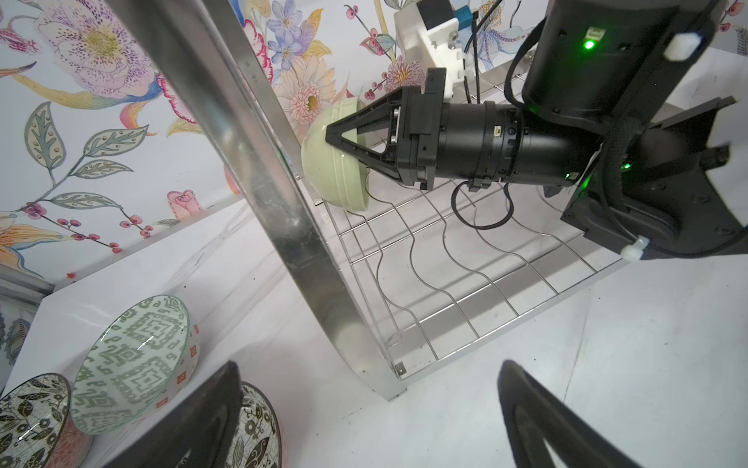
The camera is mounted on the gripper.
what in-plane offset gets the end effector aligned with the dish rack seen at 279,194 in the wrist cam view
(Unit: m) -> left by 0.035; up by 0.052
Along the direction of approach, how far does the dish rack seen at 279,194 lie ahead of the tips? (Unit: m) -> 0.038
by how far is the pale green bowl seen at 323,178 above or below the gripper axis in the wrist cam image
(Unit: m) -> up by 0.009
